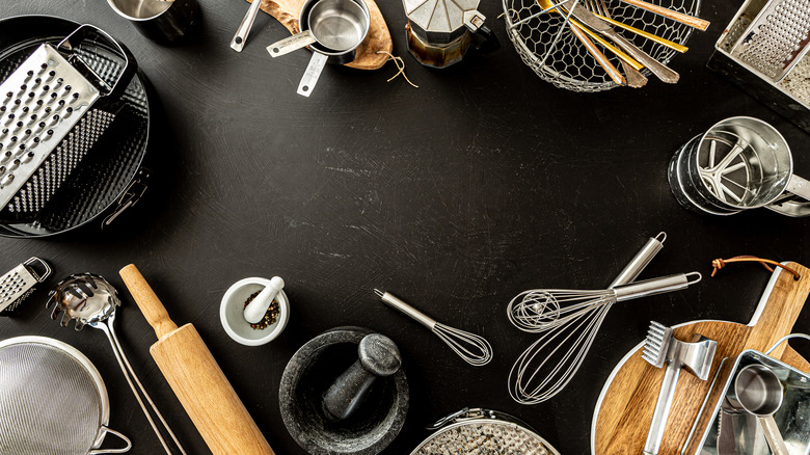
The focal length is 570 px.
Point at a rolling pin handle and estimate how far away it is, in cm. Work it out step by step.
Position in the image: (147, 301)
Edges: (125, 267), (169, 333)
Apparent span = √((169 - 125)² + (333 - 267)²) = 79 px
True span ≈ 8.6 cm
Depth = focal length × true span / apparent span = 570 × 8.6 / 79 = 62.1 cm
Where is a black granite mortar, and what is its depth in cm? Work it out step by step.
Position in the image: (317, 382)
Edges: (293, 356), (387, 444)
Apparent span = √((387 - 293)² + (444 - 356)²) = 129 px
True span ≈ 13.4 cm
Depth = focal length × true span / apparent span = 570 × 13.4 / 129 = 59.2 cm
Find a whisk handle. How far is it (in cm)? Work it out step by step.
Position in the image: (655, 286)
Edges: (616, 294), (701, 276)
Apparent span = √((701 - 616)² + (294 - 276)²) = 87 px
True span ≈ 9.6 cm
Depth = focal length × true span / apparent span = 570 × 9.6 / 87 = 62.9 cm
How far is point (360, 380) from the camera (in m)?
0.580
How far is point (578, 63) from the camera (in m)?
0.660
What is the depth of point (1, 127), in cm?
56.8
